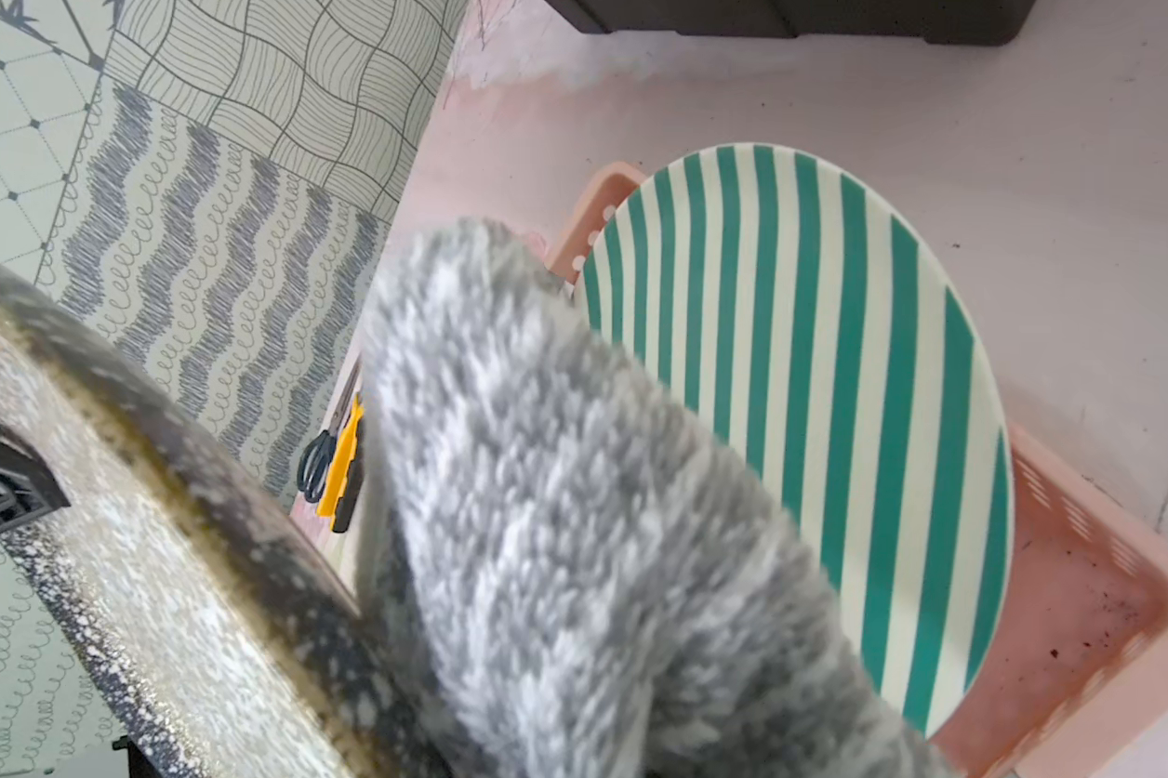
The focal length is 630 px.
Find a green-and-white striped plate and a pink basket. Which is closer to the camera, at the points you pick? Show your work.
Green-and-white striped plate: at (767, 286), depth ≈ 24.6 cm
Pink basket: at (1065, 717), depth ≈ 16.7 cm
Compare the depths: 16.7 < 24.6
Closer: pink basket
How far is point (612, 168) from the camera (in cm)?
32.2
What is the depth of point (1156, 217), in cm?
23.4
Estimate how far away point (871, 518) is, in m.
0.22
